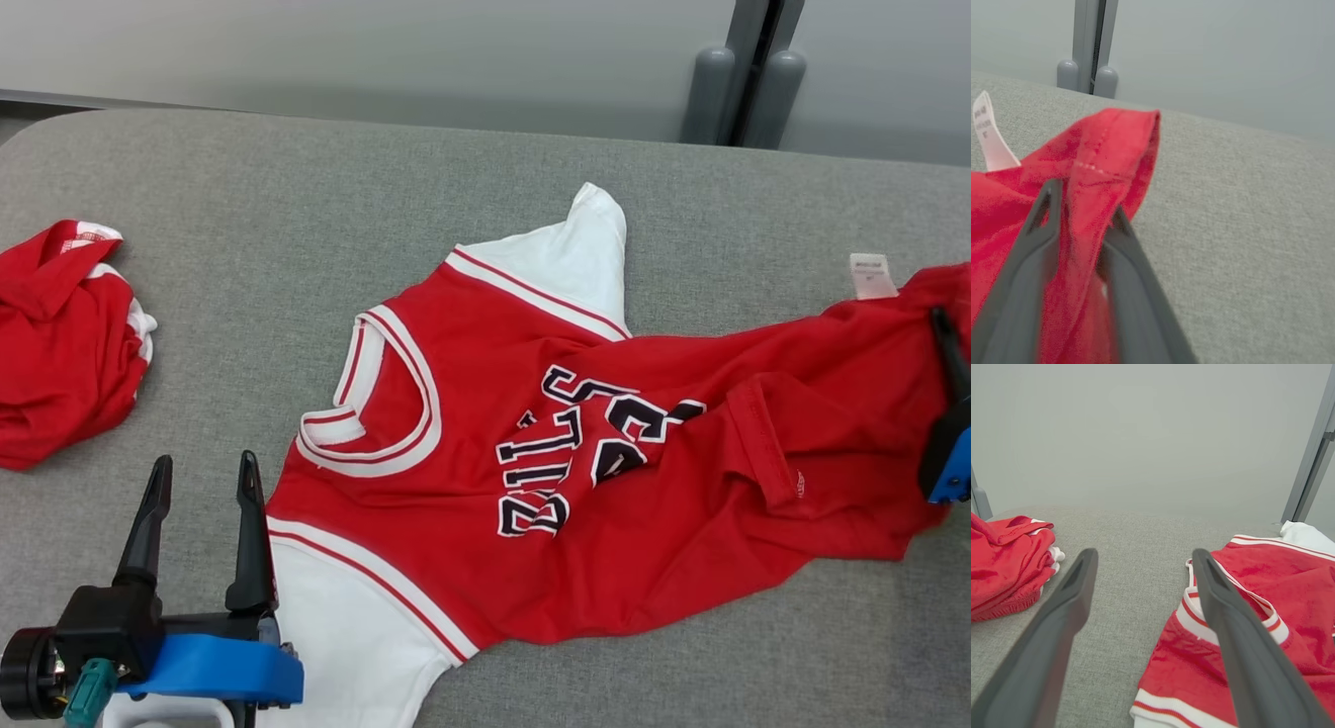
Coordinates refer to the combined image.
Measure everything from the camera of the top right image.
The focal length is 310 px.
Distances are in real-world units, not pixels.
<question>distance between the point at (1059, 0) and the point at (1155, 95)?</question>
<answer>218 mm</answer>
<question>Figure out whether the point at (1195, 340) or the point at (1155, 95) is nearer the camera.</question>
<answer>The point at (1195, 340)</answer>
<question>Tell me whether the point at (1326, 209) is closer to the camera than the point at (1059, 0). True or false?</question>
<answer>True</answer>
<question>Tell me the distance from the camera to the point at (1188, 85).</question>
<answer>530 mm</answer>
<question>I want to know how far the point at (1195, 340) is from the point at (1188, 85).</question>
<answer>450 mm</answer>
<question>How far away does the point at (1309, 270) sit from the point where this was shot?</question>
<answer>189 mm</answer>
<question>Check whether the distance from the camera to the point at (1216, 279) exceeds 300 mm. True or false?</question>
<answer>False</answer>
